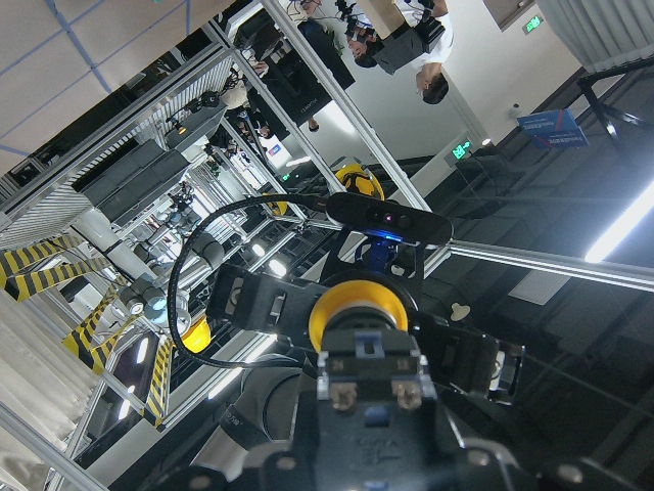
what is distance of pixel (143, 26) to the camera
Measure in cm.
About 85 cm

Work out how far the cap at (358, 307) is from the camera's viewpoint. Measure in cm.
About 22 cm

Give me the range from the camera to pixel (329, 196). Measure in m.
About 0.30 m

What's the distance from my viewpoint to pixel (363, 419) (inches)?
About 5 in

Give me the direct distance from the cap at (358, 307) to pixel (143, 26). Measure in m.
About 0.83 m

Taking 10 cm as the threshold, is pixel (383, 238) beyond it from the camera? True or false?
True

